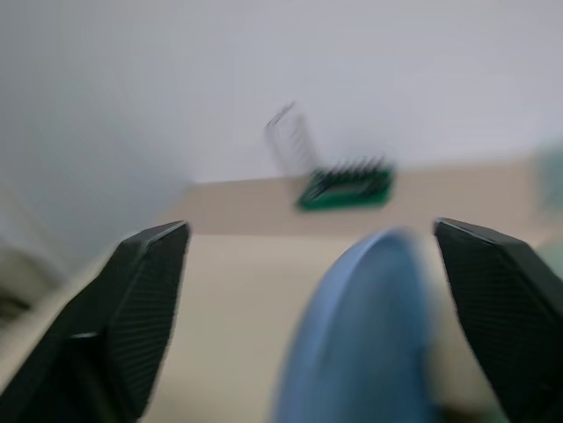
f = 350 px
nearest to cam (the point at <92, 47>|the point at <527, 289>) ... The point at <527, 289>.
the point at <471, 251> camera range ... 0.08m.
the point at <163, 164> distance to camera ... 0.87m.
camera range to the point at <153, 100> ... 0.77m.
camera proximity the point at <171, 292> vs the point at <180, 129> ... The point at <171, 292>.
